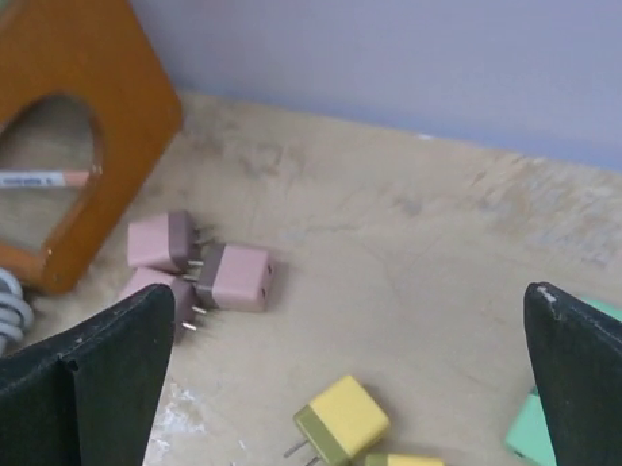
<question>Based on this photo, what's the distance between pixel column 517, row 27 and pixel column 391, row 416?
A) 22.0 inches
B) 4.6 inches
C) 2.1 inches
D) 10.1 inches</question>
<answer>D) 10.1 inches</answer>
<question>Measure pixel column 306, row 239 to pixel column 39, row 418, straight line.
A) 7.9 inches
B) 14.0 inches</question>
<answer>B) 14.0 inches</answer>
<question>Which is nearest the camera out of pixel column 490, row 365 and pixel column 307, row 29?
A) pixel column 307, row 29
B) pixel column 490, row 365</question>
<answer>B) pixel column 490, row 365</answer>
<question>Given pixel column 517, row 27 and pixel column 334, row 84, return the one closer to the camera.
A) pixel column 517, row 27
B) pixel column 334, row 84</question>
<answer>A) pixel column 517, row 27</answer>
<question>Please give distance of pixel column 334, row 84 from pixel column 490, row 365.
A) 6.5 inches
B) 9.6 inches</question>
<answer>B) 9.6 inches</answer>
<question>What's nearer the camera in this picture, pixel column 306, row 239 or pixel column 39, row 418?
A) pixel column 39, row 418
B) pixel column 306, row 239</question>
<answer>A) pixel column 39, row 418</answer>
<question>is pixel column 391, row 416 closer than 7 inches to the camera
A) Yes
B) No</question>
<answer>B) No</answer>
